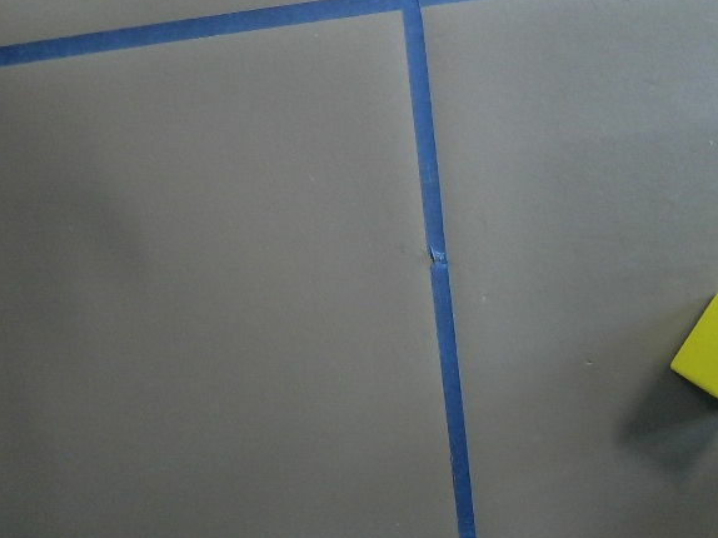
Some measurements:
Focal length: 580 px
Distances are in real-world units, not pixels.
the spot at pixel (275, 104)–the spot at pixel (65, 106) distance - 110 millimetres.
the spot at pixel (69, 187) ↔ the spot at pixel (324, 489) distance - 219 millimetres.
direct distance the spot at pixel (15, 180)–the spot at pixel (80, 408) - 130 millimetres.
the spot at pixel (324, 489) z-depth - 334 millimetres.
